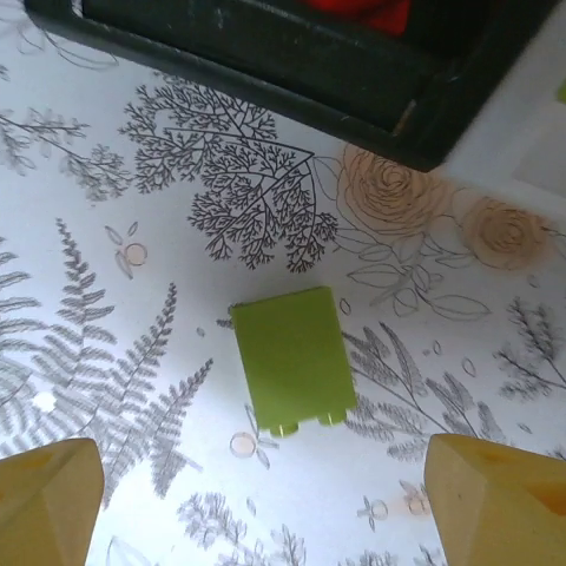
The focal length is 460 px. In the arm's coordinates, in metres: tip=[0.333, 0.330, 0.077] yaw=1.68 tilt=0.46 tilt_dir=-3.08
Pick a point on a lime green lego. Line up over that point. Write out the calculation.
Lime green lego: at (291, 361)
Spot straight below the gripper: (259, 402)
Offset right in the image: about 0.009 m
Offset up in the image: about 0.012 m
Image right, in the arm's axes = (cos(yaw), sin(yaw)) = (cos(1.68), sin(1.68)) = (-0.109, 0.994)
Image up, in the arm's axes = (-sin(yaw), cos(yaw)) = (-0.994, -0.109)
Move = offset right * image right + offset up * image up = 0.009 * (-0.109, 0.994) + 0.012 * (-0.994, -0.109) = (-0.013, 0.008) m
New position = tip + move = (0.333, 0.330) + (-0.013, 0.008) = (0.320, 0.338) m
Length of the move = sqrt((-0.013)^2 + 0.008^2) = 0.015 m
Lined up before the move (within 0.02 m)? 0.015 < 0.02, so yes
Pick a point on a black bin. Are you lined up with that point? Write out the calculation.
Black bin: at (267, 46)
Spot straight below the gripper: (259, 402)
Offset right in the image: about 0.002 m
Offset up in the image: about 0.094 m
Image right, in the arm's axes = (cos(yaw), sin(yaw)) = (cos(1.68), sin(1.68)) = (-0.109, 0.994)
Image up, in the arm's axes = (-sin(yaw), cos(yaw)) = (-0.994, -0.109)
Move = offset right * image right + offset up * image up = 0.002 * (-0.109, 0.994) + 0.094 * (-0.994, -0.109) = (-0.094, -0.008) m
New position = tip + move = (0.333, 0.330) + (-0.094, -0.008) = (0.239, 0.322) m
Length of the move = sqrt((-0.094)^2 + (-0.008)^2) = 0.094 m
Lined up (within 0.02 m)? 0.094 >= 0.02, so no
